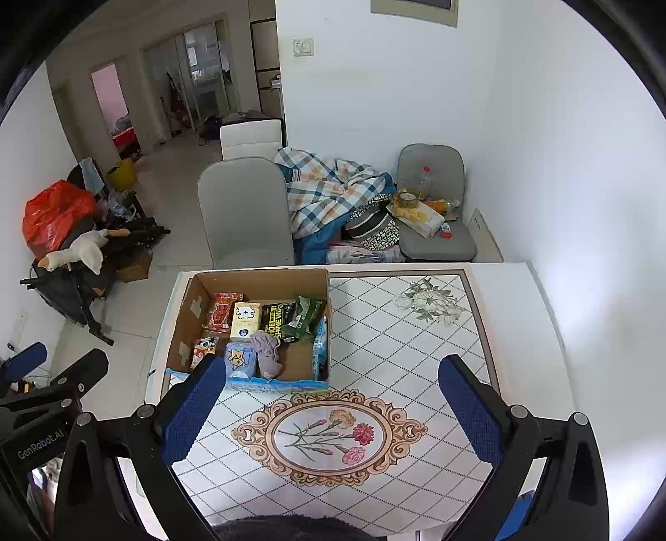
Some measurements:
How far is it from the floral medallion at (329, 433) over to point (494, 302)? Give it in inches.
approximately 21.1 inches
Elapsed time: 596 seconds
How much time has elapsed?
596 seconds
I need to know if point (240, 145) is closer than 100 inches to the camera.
yep
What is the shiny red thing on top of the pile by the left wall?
A plastic bag
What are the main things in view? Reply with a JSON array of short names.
["table", "patterned tablecloth", "cardboard box", "snack packets", "chairs", "plaid cloth", "red plastic bag", "stuffed toy", "light switch", "robot grippers"]
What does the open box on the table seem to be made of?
It seems to be made of cardboard.
